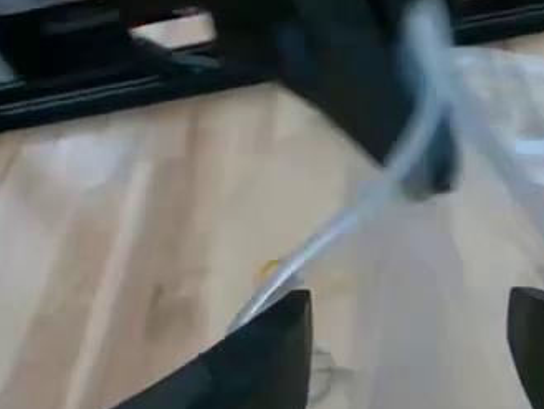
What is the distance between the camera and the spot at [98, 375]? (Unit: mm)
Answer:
Maybe 360 millimetres.
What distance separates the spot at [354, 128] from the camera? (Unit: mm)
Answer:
115 millimetres, roughly.
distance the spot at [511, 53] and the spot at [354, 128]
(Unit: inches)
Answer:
Roughly 17.5 inches.
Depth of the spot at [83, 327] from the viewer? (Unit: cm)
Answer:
I'd estimate 39.2 centimetres.
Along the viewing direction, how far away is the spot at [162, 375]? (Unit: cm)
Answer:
Estimated at 34.6 centimetres.
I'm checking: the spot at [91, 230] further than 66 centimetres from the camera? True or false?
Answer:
False.
